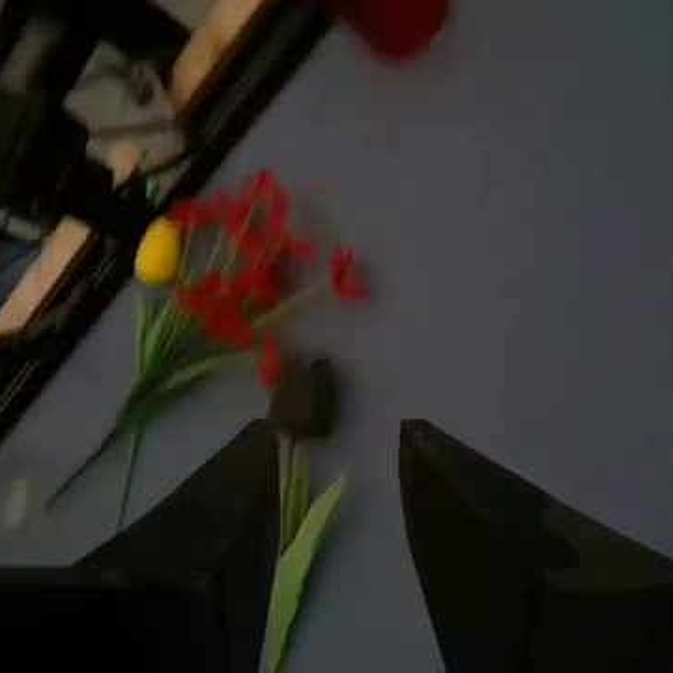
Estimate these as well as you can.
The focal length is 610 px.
Q1. Where do I need to move, side to side and up and down, to be pointing at the broad leaf at (300, 558)? A rough figure will do.
A1. 0 cm left, then 15 cm down.

Q2. What direction, left or right, puts the gripper in line with the yellow tulip at (157, 258)?
A2. Left.

Q3. Say whether the arm needs to shift left or right to align with the red vase at (402, 43).
A3. Right.

Q4. how far in front of the tool tip is the yellow tulip at (157, 258), along the approach
A rough figure will do.
A4. 35 cm.

